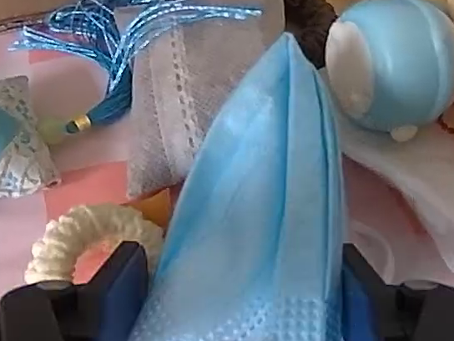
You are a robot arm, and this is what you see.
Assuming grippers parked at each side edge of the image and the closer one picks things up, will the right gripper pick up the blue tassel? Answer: no
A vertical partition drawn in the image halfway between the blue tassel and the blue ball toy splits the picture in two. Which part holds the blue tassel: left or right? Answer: left
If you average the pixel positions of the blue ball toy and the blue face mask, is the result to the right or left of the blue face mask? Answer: right
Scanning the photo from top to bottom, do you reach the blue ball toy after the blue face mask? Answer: no
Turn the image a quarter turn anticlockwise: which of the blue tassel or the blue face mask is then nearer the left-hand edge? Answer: the blue tassel
